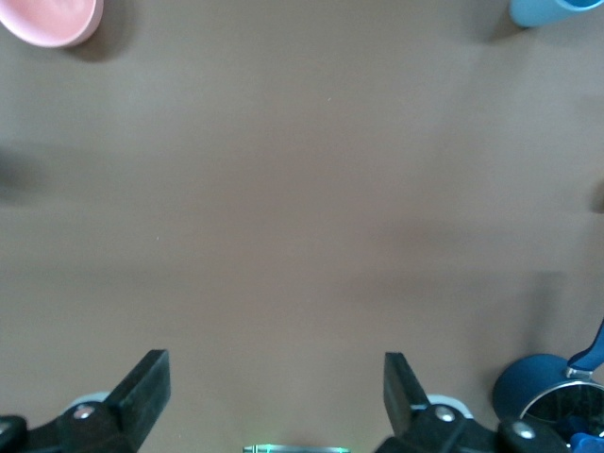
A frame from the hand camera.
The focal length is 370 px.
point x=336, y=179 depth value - 54.9 centimetres
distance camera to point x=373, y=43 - 50.4 centimetres
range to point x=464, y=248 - 57.3 centimetres
